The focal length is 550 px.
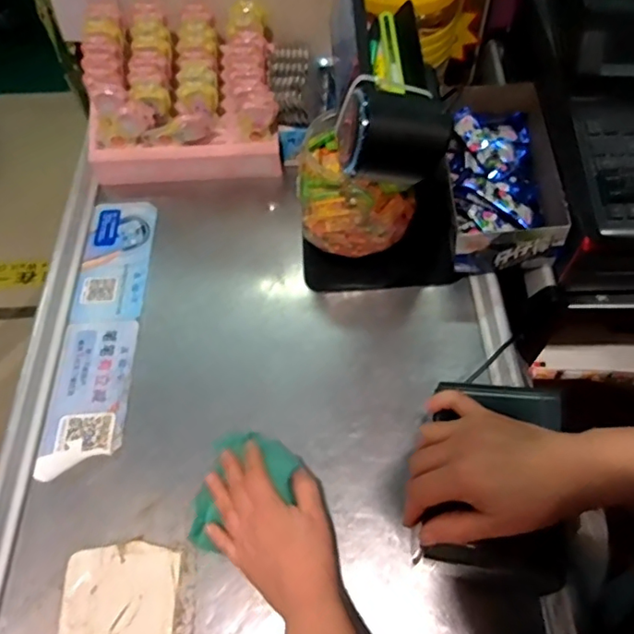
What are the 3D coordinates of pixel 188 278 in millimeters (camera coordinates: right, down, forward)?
(-148, -48, 660)

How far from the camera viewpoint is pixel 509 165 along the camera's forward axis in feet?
2.20

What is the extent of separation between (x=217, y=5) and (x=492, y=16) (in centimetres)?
44.0

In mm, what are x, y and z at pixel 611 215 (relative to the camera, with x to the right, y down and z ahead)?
(292, -100, 514)

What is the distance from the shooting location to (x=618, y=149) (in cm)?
53.6

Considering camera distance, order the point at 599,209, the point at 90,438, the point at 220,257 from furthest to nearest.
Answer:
the point at 220,257 > the point at 90,438 > the point at 599,209

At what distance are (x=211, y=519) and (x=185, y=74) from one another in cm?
49.4

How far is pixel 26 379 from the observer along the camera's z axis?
62.5cm

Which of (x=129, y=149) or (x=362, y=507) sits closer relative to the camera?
(x=362, y=507)

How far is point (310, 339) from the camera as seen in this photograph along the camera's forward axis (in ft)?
2.04

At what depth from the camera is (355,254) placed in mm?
625

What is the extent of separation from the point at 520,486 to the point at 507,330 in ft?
0.87

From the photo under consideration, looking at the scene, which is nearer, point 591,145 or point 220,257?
point 591,145

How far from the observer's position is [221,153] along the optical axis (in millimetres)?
707

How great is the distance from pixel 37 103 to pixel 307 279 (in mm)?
1763

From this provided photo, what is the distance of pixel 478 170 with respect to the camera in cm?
65.3

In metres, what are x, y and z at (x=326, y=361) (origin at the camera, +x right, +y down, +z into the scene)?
(0.012, 0.046, 0.612)

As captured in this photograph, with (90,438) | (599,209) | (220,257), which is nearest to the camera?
(599,209)

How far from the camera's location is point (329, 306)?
0.64 metres

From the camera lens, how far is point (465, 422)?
41.6 centimetres

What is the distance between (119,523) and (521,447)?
38.4cm

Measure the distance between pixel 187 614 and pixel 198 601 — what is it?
0.01 meters

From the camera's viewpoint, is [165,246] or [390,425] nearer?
[390,425]
